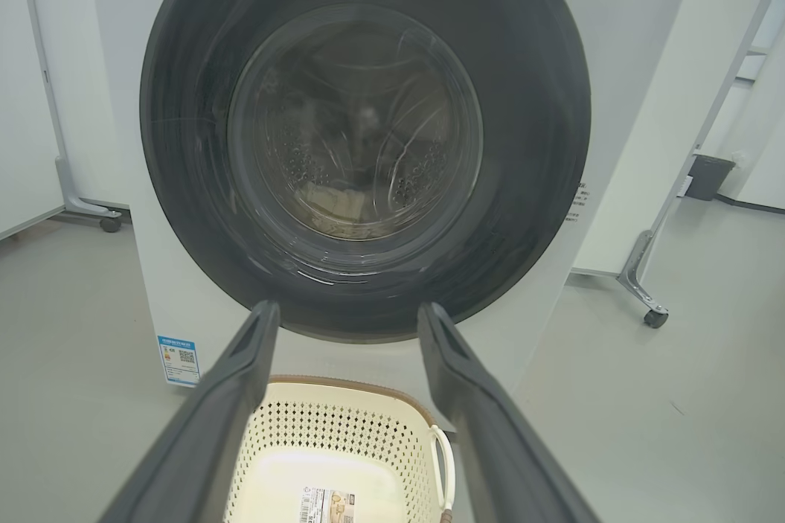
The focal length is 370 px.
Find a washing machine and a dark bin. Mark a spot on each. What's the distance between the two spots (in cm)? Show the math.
Washing machine: pixel (372, 142), depth ~ 46.6 cm
Dark bin: pixel (709, 172), depth ~ 259.8 cm
Gap across the image ~ 271.3 cm
Depth gap = 259.8 - 46.6 = 213.2 cm
Total distance = sqrt(gap across the image**2 + depth gap**2) = sqrt(271.3**2 + 213.2**2) = 345.0 cm
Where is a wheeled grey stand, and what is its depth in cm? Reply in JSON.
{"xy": [74, 203], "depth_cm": 127.7}
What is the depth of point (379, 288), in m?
0.47
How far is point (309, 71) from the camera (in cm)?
41.7
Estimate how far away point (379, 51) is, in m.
0.39
